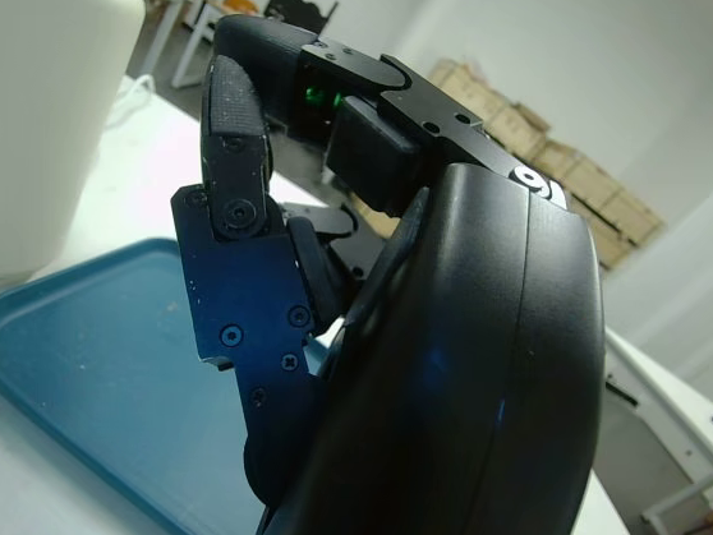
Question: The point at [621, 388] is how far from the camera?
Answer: Relative to the camera, the point at [621, 388] sits at a depth of 2.99 meters.

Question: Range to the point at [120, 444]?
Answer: As far as I can tell, the point at [120, 444] is 0.18 meters from the camera.

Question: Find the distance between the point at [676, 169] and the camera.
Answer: The distance between the lens and the point at [676, 169] is 3.04 meters.

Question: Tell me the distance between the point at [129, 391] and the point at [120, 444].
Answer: The estimated distance from the point at [120, 444] to the point at [129, 391] is 0.03 meters.

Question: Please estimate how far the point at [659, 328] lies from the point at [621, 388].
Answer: distance from the point at [659, 328] to the point at [621, 388] is roughly 0.53 meters

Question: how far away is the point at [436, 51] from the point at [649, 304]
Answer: distance from the point at [649, 304] to the point at [436, 51] is roughly 2.55 meters

